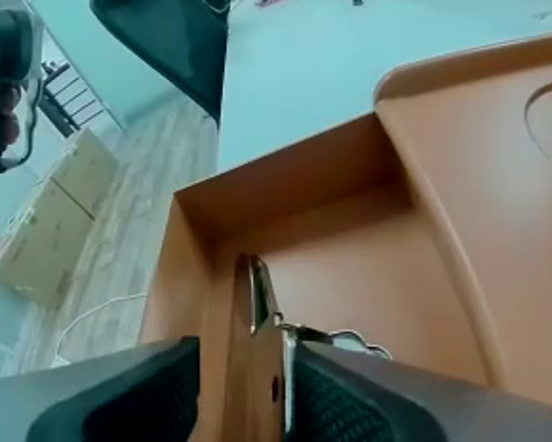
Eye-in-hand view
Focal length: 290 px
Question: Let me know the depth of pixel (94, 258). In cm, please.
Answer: 157 cm

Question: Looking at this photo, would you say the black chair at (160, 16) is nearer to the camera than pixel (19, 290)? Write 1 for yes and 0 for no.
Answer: 1

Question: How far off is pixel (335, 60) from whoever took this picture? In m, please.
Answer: 0.38 m

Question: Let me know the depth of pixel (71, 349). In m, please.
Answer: 1.16 m

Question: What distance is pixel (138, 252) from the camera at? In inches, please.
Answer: 58 in

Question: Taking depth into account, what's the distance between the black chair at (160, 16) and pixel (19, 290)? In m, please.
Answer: 1.62 m

